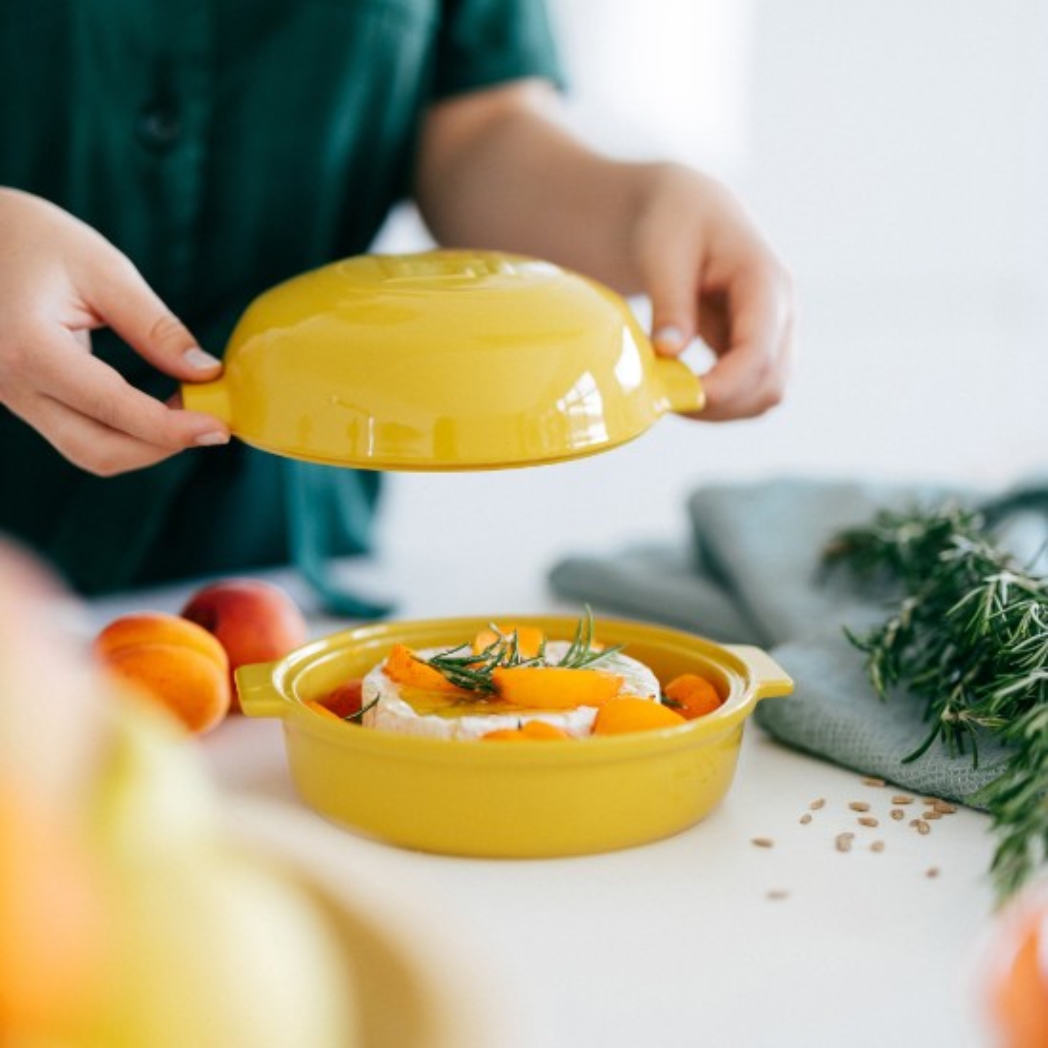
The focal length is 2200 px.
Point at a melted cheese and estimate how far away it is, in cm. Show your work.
Location: (481, 709)
Endpoints: (366, 713), (656, 690)
Apparent span = sqrt((656 - 366)**2 + (713 - 690)**2) = 291 px
Physical span ~ 10.5 cm
Distance from the camera = focal length * physical span / apparent span = 2200 * 10.5 / 291 = 79.4 cm
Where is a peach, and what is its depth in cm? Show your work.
Location: (248, 622)
Endpoints: (189, 599), (303, 643)
Apparent span = sqrt((303 - 189)**2 + (643 - 599)**2) = 122 px
Physical span ~ 5.3 cm
Distance from the camera = focal length * physical span / apparent span = 2200 * 5.3 / 122 = 95.6 cm
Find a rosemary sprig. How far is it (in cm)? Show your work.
Location: (511, 656)
Endpoints: (420, 660), (622, 644)
Apparent span = sqrt((622 - 420)**2 + (660 - 644)**2) = 203 px
Physical span ~ 7.6 cm
Distance from the camera = focal length * physical span / apparent span = 2200 * 7.6 / 203 = 82.4 cm
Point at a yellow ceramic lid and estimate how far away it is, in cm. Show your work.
Location: (443, 366)
Endpoints: (183, 389), (694, 374)
Apparent span = sqrt((694 - 183)**2 + (389 - 374)**2) = 511 px
Physical span ~ 18.9 cm
Distance from the camera = focal length * physical span / apparent span = 2200 * 18.9 / 511 = 81.4 cm
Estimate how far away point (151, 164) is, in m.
1.166
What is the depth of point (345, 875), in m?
0.535
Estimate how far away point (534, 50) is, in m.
1.232
